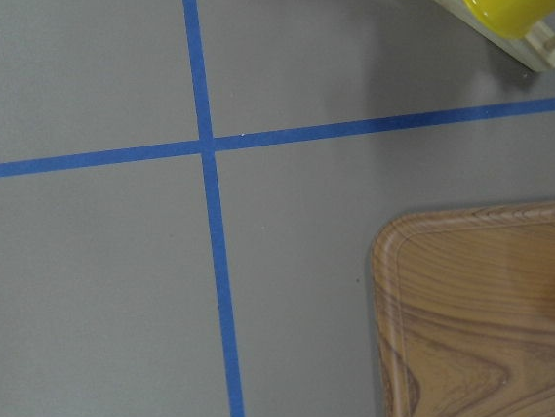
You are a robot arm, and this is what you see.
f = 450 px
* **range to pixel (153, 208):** 0.327 m.
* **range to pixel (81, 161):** 0.327 m.
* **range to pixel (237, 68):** 0.333 m.
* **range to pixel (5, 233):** 0.323 m.
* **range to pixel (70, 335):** 0.320 m.
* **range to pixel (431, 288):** 0.315 m.
